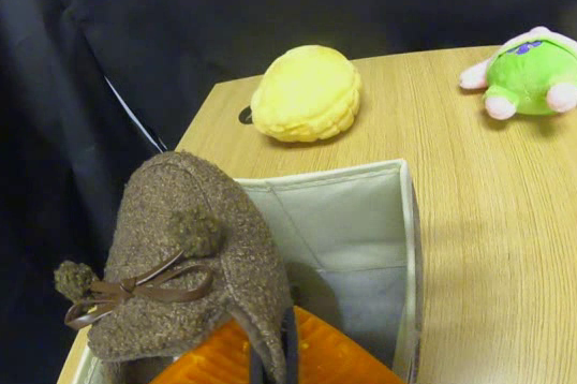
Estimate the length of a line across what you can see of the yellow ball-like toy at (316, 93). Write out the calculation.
Actual size ≈ 14.6 cm
Opposite edges: (253, 93), (359, 93)
Size in pixels = 359 - 253 = 106 px
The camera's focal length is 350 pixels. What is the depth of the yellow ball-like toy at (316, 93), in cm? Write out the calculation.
Distance = focal length · actual size / size in pixels = 350 · 14.6 / 106 = 48.2 cm
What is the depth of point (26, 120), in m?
0.675
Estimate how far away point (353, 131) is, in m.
0.501
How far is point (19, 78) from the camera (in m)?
0.646
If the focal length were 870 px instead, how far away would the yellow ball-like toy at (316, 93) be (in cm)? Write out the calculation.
Distance = focal length · actual size / size in pixels = 870 · 14.6 / 106 = 119.8 cm
